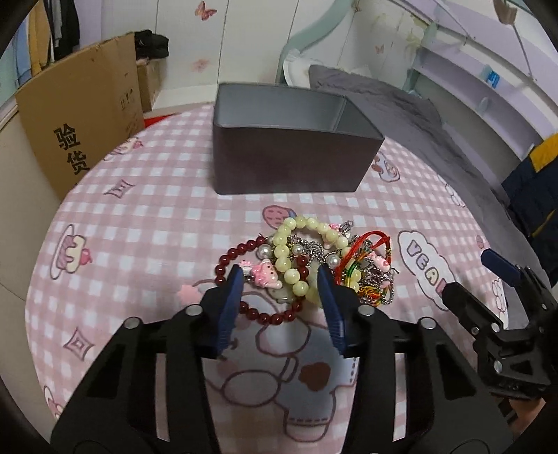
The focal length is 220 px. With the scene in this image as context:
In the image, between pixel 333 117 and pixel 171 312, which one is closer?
pixel 171 312

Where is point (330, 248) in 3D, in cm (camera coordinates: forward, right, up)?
(16.6, 3.9, -2.6)

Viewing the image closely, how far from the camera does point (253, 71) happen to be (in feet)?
3.681

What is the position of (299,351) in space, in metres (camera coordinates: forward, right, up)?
(0.114, 0.012, -0.084)

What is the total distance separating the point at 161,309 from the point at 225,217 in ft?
0.279

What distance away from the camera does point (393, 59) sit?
118.1cm

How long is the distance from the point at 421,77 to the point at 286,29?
1.228 metres

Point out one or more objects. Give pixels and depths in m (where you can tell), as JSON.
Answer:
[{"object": "dark red bead bracelet", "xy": [265, 316]}, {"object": "pale yellow bead bracelet", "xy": [282, 264]}, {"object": "open dark grey box", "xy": [293, 164], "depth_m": 0.167}, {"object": "cardboard box", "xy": [80, 115]}]

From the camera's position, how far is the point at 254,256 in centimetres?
15.1

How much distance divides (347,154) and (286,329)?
0.140 m

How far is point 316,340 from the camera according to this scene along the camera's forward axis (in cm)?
12.0

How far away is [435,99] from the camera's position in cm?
122.0

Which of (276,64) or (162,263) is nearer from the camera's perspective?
(162,263)

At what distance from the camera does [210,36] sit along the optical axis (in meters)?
0.847

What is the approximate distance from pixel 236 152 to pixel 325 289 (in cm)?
10.8

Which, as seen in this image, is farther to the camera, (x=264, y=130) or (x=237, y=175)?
(x=237, y=175)

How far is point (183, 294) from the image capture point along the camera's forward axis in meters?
0.123

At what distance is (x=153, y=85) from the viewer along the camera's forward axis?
2.636ft
